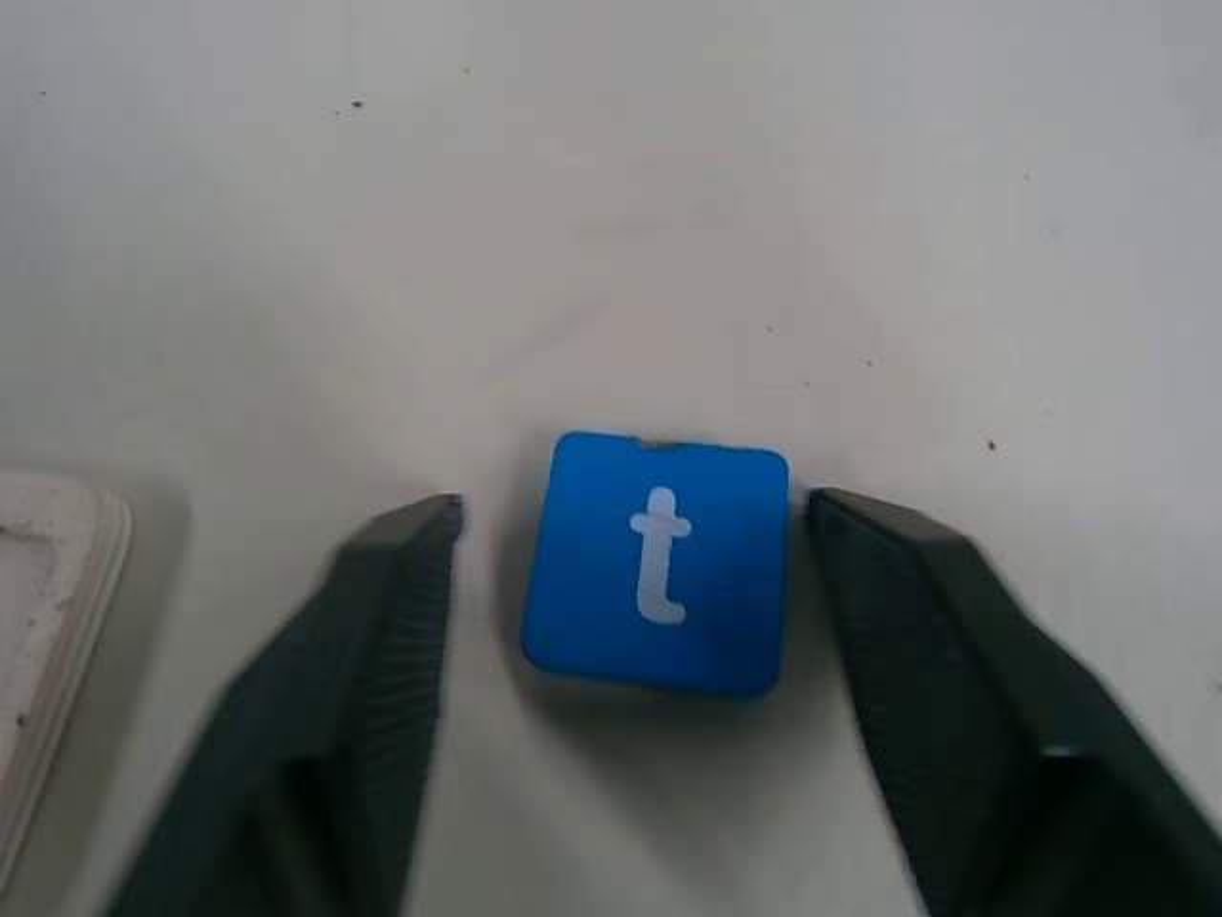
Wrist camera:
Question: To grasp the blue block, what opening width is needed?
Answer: 0.032 m

